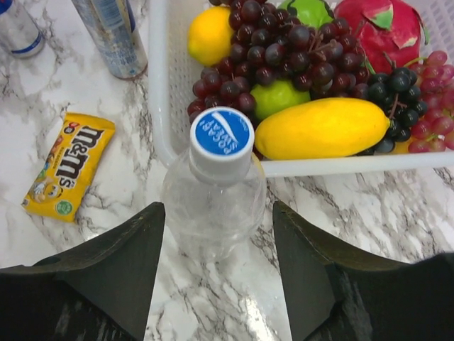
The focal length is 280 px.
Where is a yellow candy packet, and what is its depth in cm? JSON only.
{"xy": [55, 195], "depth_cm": 29.2}
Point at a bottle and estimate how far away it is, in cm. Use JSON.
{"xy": [213, 195], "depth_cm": 14.5}
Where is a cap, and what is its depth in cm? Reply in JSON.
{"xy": [221, 131], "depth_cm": 12.5}
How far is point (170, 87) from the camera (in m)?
0.258
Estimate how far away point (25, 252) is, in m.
0.297
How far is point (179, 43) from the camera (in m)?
0.304
